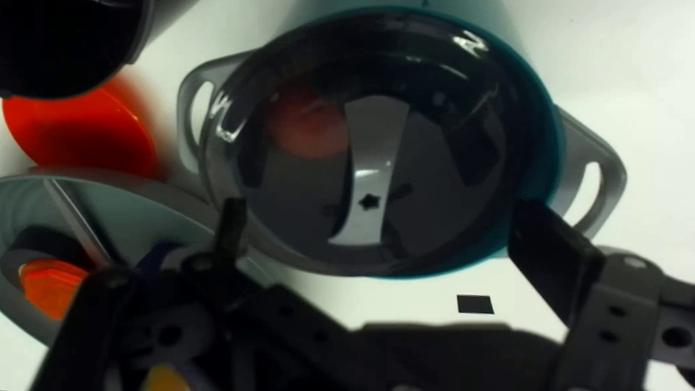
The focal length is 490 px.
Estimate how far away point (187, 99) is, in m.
0.17
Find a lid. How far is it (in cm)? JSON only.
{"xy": [384, 138], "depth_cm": 15.0}
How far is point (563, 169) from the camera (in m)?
0.15
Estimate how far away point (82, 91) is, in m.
0.17
